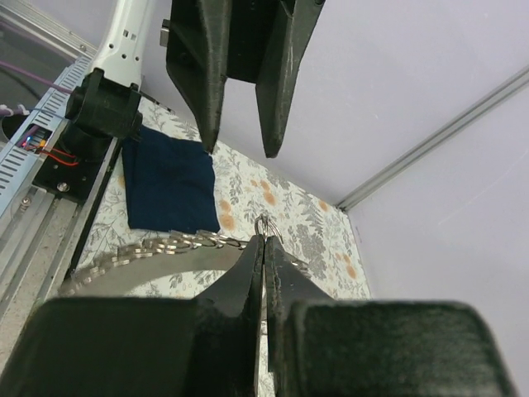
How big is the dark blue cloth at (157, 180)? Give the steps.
Actual size ≈ 16.5 cm
Edges: (125, 183), (214, 175)
Apparent size = sqrt((214 - 125)^2 + (183 - 175)^2) = 89 px
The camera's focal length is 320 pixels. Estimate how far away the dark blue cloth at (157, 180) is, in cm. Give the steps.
Depth = focal length * actual size / apparent size = 320 * 16.5 / 89 = 59.3 cm
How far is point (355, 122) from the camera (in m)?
0.879
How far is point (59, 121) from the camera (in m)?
0.525
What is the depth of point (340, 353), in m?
0.031
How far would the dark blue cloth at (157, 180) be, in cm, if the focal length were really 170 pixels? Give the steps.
Depth = focal length * actual size / apparent size = 170 * 16.5 / 89 = 31.5 cm
